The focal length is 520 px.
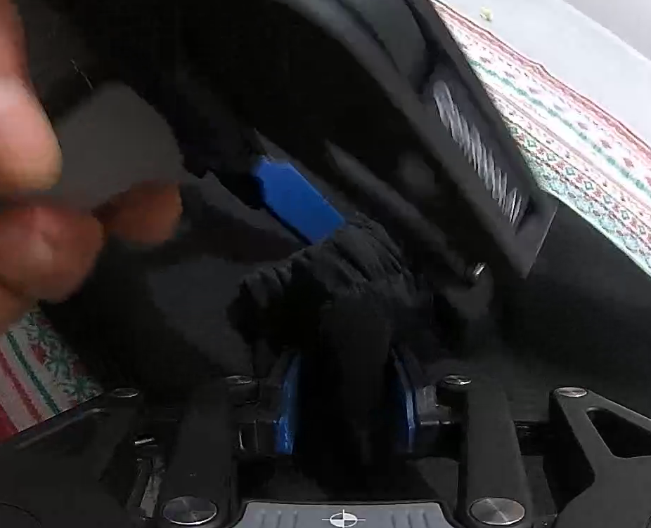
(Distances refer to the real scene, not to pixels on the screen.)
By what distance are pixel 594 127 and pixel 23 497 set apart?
50.3 cm

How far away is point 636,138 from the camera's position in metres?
0.473

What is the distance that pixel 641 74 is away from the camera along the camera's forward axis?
82.1 cm

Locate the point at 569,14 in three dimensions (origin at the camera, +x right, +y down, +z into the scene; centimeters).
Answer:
(54.7, -55.9, 99.3)

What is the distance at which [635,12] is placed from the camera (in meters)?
1.498

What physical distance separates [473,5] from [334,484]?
26.17 inches

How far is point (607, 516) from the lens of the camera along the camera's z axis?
2.12 inches

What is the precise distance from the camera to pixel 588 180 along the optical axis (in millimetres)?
341

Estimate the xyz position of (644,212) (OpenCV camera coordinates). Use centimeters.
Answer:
(23.9, -3.6, 34.2)

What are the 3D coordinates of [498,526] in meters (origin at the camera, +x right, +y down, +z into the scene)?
(0.021, 0.032, 0.056)

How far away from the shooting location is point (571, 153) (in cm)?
36.5

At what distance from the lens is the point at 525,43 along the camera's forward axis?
56.7cm

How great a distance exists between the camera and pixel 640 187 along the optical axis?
1.241 feet

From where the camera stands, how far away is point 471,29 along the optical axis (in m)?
0.505
